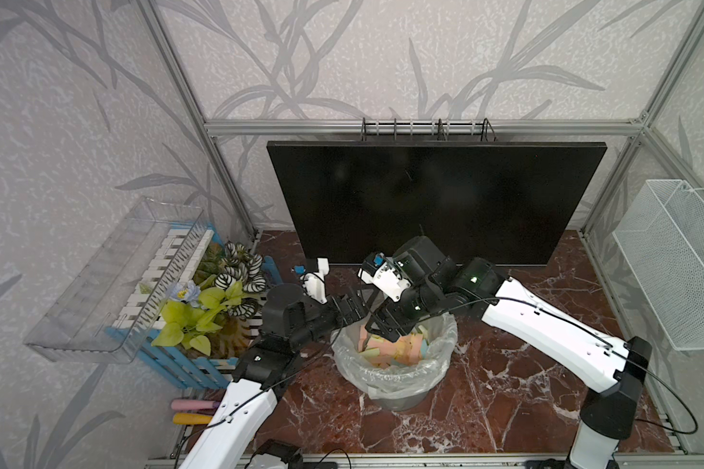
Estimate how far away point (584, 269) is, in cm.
114.5
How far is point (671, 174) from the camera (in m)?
0.865
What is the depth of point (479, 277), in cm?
50.5
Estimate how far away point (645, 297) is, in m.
0.809
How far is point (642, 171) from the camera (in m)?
1.010
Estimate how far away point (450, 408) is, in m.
0.854
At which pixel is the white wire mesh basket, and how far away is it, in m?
(701, 280), 0.653 m
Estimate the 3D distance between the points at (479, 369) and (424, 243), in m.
0.514
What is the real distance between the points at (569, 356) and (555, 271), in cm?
73.1
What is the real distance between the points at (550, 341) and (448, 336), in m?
0.241
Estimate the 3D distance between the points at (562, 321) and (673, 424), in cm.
68.9
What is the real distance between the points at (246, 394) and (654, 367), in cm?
102.1
